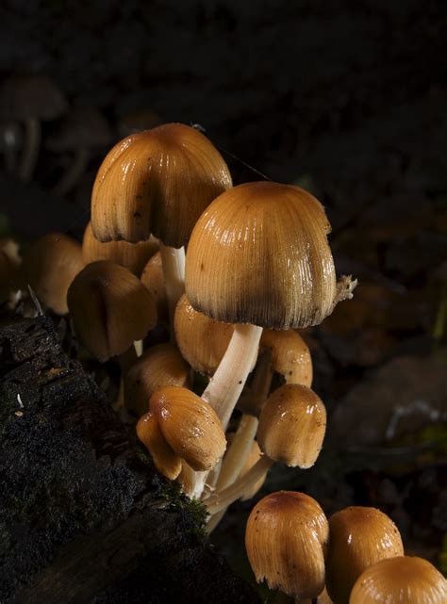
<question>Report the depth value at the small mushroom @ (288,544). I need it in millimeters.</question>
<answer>Approximately 186 millimeters.</answer>
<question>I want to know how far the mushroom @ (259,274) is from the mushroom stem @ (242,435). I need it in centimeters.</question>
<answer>Approximately 5.4 centimeters.</answer>
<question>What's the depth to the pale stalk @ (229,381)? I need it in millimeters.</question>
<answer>Approximately 207 millimeters.</answer>
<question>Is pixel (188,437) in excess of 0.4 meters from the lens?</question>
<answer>No.</answer>
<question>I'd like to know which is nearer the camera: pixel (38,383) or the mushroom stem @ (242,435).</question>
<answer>Pixel (38,383).</answer>
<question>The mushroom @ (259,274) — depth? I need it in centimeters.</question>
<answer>Approximately 18.1 centimeters.</answer>
